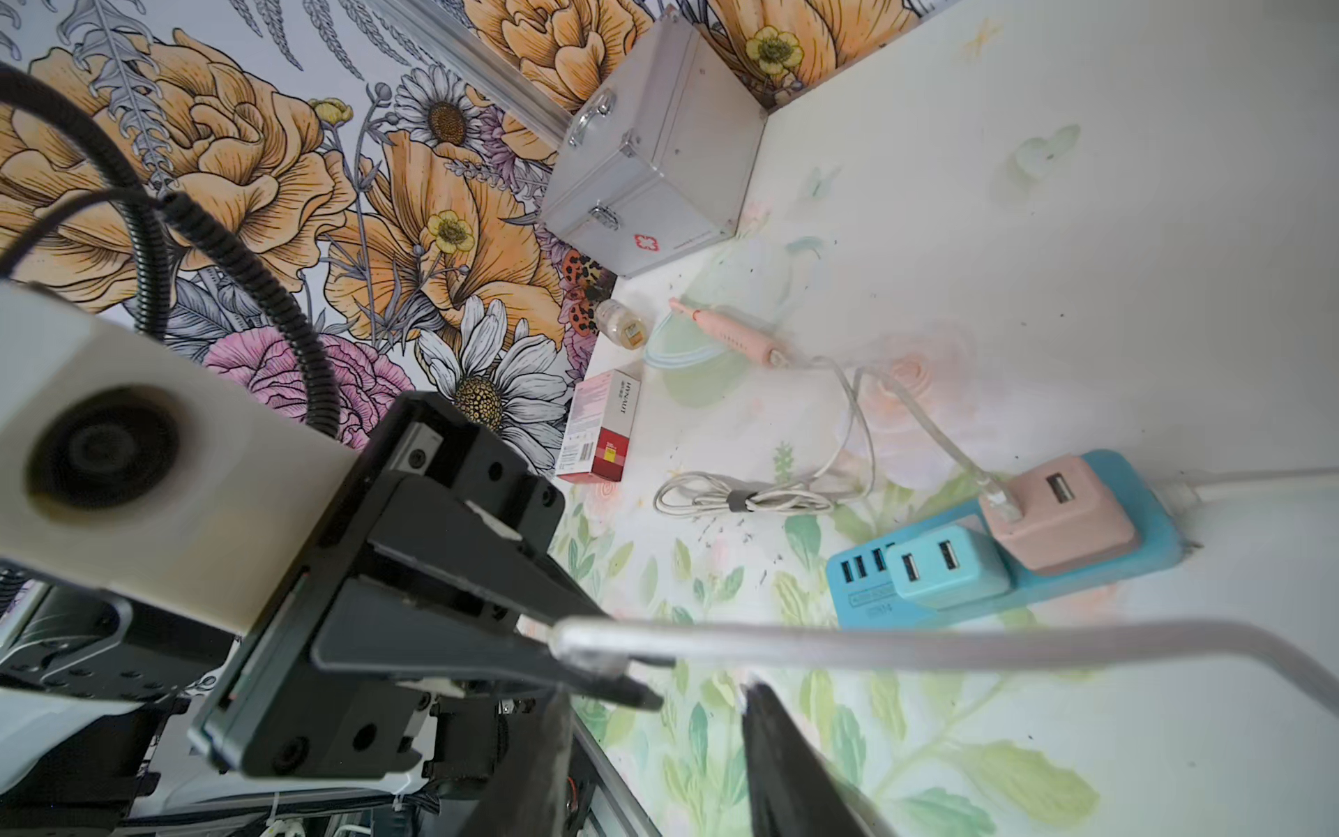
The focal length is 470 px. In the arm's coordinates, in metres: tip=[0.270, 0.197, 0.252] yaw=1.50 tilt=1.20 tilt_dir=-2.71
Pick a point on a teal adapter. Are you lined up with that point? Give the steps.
Teal adapter: at (943, 568)
Going straight down, the gripper lands at: (1043, 712)
Gap right in the image ≈ -0.004 m
Gap up in the image ≈ 0.055 m
Image right, in the arm's axes = (cos(yaw), sin(yaw)) = (cos(1.50), sin(1.50)) = (0.071, 0.997)
Image up, in the arm's axes = (-sin(yaw), cos(yaw)) = (-0.997, 0.071)
Move = gap right * image right + gap up * image up = -0.004 * (0.071, 0.997) + 0.055 * (-0.997, 0.071) = (-0.055, 0.000) m
Target = tip + move = (0.270, 0.197) + (-0.055, 0.000) = (0.215, 0.197) m
Distance to move = sqrt((-0.055)^2 + 0.000^2) = 0.055 m
Lined up (within 0.02 m)? 0.055 >= 0.02, so no
